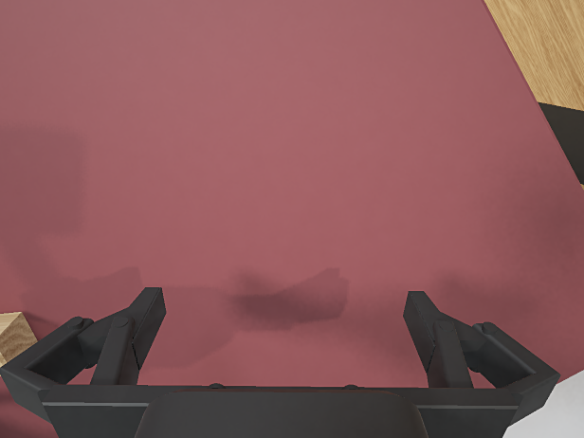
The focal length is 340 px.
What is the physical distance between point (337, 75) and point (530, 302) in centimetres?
17.5

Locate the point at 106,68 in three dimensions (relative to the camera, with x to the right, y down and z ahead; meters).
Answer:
(-0.073, -0.059, 0.135)

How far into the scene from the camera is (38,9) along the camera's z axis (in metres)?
0.12

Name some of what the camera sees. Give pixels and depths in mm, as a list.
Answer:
- block [9, 338]: 174 mm

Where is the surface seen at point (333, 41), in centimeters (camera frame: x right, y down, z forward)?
(1.6, -7.0, 13.5)

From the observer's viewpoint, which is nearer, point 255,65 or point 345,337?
point 255,65

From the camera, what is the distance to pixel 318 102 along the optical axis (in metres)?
0.14

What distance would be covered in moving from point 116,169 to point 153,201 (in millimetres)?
21

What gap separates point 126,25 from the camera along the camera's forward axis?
0.423 ft

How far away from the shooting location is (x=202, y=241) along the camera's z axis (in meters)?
0.17

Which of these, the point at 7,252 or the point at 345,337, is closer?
the point at 7,252

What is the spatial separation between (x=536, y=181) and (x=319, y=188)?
107 mm

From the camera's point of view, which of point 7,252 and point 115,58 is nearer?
point 115,58

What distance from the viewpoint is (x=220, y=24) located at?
130mm

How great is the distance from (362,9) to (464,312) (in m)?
0.17

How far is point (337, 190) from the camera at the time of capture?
0.16 m

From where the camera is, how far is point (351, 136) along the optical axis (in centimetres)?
15.3

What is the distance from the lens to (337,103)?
0.15m
